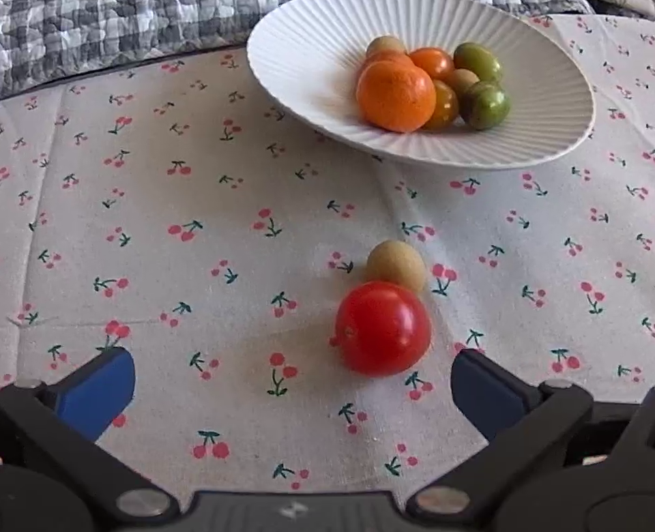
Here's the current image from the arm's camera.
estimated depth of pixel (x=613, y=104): 33 cm.
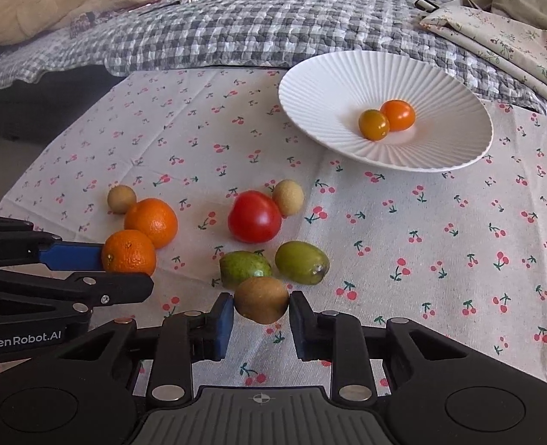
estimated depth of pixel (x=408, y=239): 23 cm.
